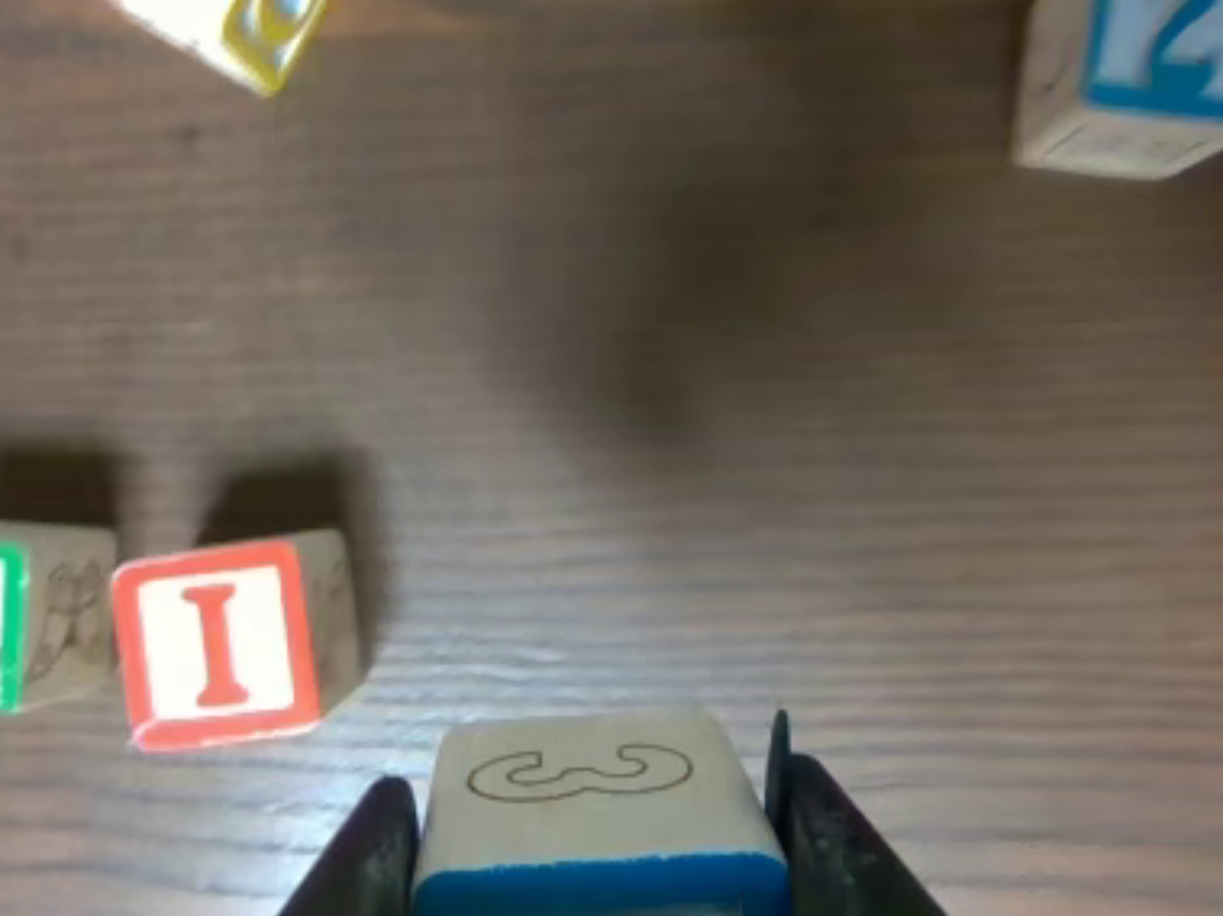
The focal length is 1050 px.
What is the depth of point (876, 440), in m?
0.189
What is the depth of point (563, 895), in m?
0.077
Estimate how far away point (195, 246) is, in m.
0.195
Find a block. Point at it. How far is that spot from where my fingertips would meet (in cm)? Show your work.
Where the fingertips would meet: pixel (571, 869), depth ≈ 9.5 cm
Block: pixel (601, 895), depth ≈ 7.8 cm
Forward = object depth - fingertip depth = 7.8 - 9.5 = -1.7 cm
Right of the fingertips ≈ 0.2 cm
Down from the fingertips ≈ -0.4 cm
Total distance = √(forward² + right² + down²) = √((-1.7)² + 0.2² + (-0.4)²) = 1.8 cm
